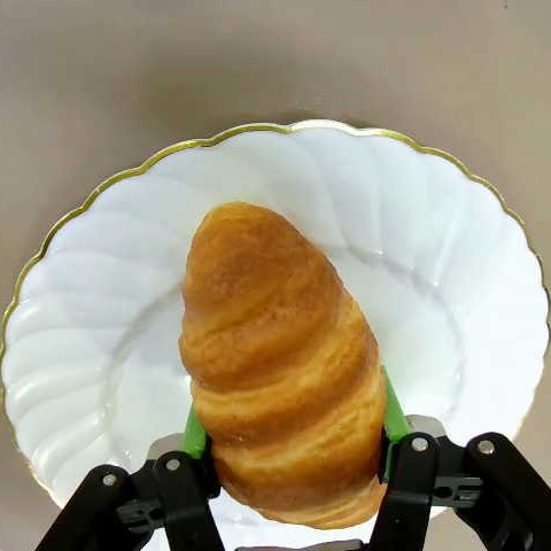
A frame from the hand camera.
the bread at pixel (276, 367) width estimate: 0.06 metres
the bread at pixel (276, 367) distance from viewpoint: 0.10 metres
